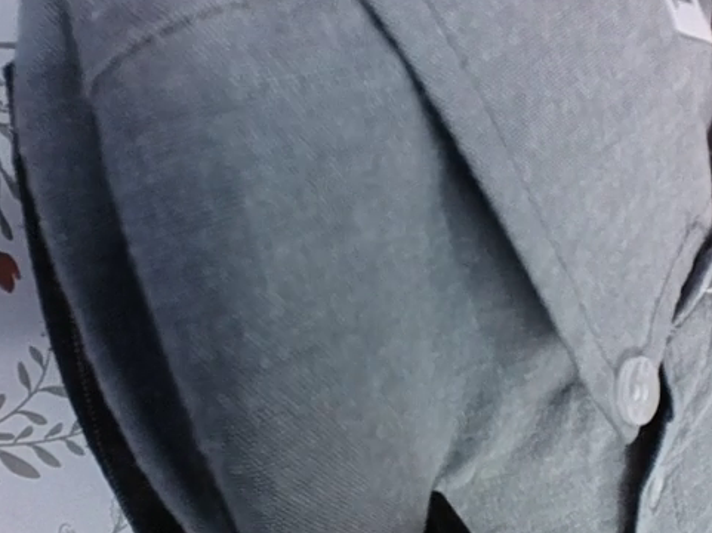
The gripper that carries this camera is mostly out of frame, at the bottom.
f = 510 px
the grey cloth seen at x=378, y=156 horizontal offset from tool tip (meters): right 0.005
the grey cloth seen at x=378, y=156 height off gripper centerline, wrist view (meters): up 0.072
